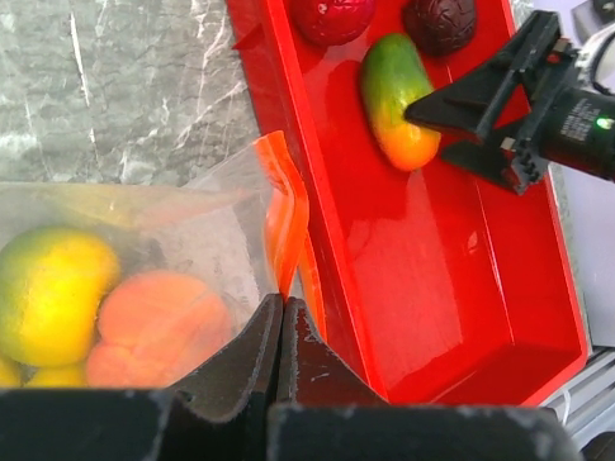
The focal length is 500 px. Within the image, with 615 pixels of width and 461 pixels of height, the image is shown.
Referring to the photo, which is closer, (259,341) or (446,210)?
(259,341)

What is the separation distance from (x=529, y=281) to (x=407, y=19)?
29.9 cm

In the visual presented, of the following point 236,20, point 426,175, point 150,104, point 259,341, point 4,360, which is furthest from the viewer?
point 426,175

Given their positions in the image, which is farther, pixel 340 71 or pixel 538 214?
pixel 538 214

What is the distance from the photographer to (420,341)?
474 mm

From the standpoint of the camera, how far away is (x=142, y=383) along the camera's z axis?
25.8 centimetres

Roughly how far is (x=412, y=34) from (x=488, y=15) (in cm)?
7.9

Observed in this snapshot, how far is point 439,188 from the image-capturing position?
1.684ft

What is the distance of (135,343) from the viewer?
26.4cm

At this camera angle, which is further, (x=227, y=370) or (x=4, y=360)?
(x=4, y=360)

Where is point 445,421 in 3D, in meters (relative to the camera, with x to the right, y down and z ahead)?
(0.009, 0.012, 0.032)

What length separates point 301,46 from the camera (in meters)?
0.430

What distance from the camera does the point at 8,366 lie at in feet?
0.823

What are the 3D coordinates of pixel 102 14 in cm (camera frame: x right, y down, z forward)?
(-14.0, -14.7, 34.0)

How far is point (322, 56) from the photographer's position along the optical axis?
443 mm

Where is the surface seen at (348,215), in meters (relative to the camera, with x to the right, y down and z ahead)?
(0.036, -0.013, 0.439)

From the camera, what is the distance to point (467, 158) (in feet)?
1.539

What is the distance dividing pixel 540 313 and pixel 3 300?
1.615ft

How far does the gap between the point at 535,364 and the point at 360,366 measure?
25.8cm

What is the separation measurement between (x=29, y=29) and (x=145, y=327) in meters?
0.204

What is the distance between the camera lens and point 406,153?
17.29 inches

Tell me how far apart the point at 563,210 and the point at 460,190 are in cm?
26.6

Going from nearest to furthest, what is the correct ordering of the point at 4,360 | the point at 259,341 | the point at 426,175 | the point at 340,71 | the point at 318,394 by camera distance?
1. the point at 318,394
2. the point at 259,341
3. the point at 4,360
4. the point at 340,71
5. the point at 426,175
